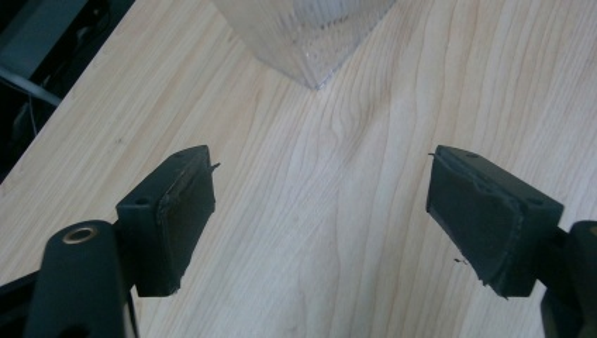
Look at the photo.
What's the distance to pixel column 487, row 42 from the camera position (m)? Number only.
0.196
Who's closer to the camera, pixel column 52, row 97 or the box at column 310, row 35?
box at column 310, row 35
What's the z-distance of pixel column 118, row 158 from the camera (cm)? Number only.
27.9
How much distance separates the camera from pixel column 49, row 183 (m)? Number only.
0.299
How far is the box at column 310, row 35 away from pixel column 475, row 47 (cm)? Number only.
10.8
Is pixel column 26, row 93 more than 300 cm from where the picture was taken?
No
